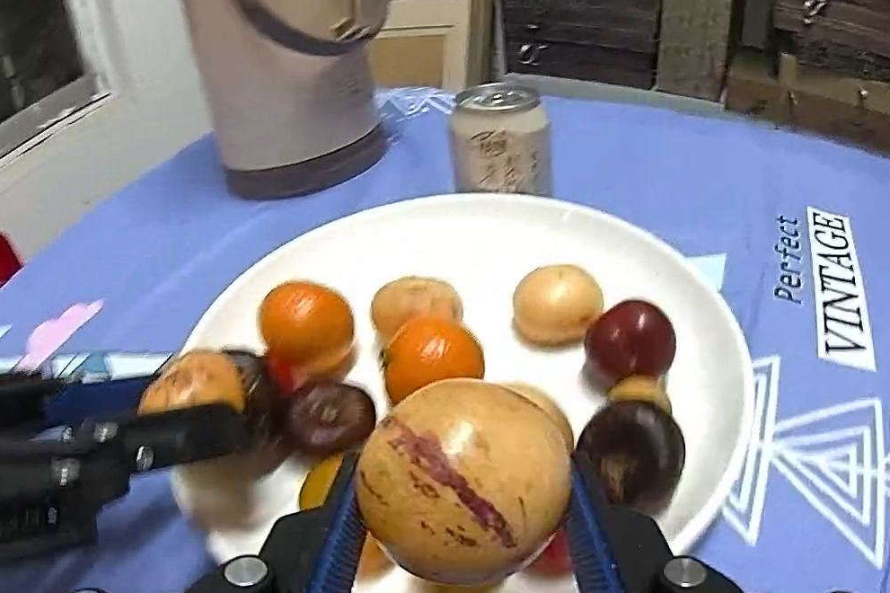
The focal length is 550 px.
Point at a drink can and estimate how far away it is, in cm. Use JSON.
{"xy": [498, 122], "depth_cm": 30.5}
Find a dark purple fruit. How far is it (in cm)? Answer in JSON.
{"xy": [633, 446], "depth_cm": 17.6}
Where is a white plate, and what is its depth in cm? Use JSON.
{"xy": [479, 243], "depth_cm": 32.3}
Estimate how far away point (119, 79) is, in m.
1.12
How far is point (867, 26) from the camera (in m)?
0.79
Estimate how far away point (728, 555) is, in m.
0.18
